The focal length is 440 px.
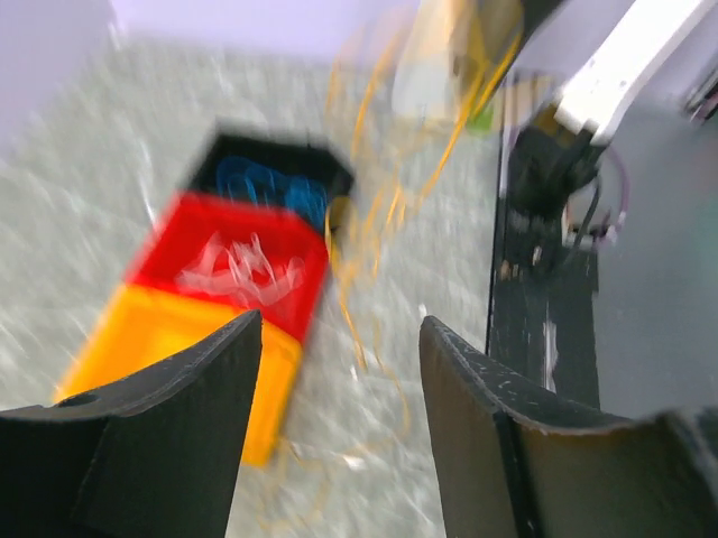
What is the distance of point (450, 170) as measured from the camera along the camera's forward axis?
61.3 cm

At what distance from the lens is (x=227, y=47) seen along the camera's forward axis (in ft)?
2.500

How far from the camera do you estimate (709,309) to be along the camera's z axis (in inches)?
19.74

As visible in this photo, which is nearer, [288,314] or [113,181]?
[288,314]

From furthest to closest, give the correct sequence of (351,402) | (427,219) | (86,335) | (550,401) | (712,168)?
1. (712,168)
2. (427,219)
3. (86,335)
4. (351,402)
5. (550,401)

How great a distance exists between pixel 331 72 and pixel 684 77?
553 mm

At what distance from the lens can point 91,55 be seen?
0.747m

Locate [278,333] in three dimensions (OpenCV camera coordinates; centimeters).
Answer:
(-7.6, 5.9, 42.4)

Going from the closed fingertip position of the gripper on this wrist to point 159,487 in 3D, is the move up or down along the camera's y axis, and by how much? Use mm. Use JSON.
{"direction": "down", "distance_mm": 19}

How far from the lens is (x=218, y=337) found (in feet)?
0.384

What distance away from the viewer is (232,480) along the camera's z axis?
4.64 inches

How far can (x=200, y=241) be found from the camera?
1.692ft

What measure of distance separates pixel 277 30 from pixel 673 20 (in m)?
0.591

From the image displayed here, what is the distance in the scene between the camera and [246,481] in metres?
0.406

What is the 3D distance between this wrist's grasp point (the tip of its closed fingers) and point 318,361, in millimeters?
330

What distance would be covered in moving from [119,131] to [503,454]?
734 millimetres

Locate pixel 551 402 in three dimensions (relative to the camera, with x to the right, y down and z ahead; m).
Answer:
(0.034, 0.023, 0.077)

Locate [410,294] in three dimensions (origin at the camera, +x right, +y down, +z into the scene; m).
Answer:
(0.061, 0.026, 0.510)

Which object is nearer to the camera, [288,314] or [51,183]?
[288,314]

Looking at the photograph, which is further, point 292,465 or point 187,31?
point 187,31

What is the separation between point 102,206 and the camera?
0.574m

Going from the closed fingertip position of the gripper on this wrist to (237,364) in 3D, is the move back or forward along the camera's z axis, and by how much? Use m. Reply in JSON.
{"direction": "back", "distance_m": 0.029}

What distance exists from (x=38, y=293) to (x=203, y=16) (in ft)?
1.782

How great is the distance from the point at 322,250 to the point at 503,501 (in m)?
0.440

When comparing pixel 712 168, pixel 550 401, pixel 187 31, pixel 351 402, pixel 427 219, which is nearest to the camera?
pixel 550 401

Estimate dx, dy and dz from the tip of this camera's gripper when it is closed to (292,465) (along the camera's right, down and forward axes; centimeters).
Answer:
(-5.6, 16.6, 26.5)

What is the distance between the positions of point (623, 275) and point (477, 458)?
53.7 cm
